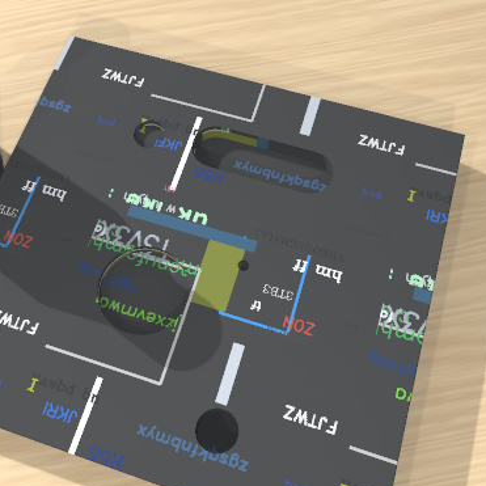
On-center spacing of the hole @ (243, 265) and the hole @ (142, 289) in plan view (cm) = 4.5
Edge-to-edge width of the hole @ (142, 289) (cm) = 4.0
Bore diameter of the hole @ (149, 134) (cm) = 1.5
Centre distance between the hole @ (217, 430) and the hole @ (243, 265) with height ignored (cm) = 7.1
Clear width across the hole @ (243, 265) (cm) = 0.5
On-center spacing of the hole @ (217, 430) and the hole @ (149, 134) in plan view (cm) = 14.1
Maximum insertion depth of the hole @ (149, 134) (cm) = 0.4
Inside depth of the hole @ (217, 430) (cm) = 1.6
